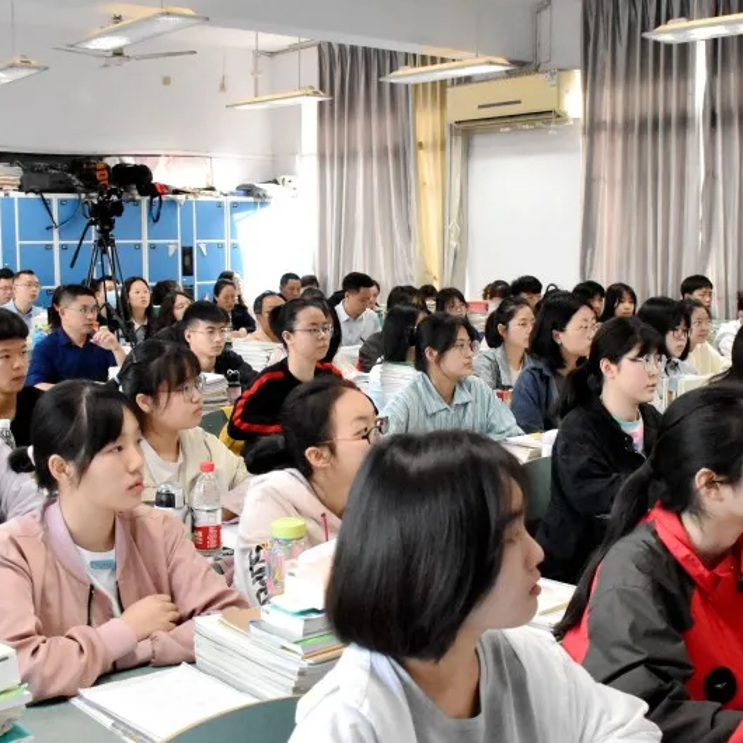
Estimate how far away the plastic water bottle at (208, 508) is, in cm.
305.1
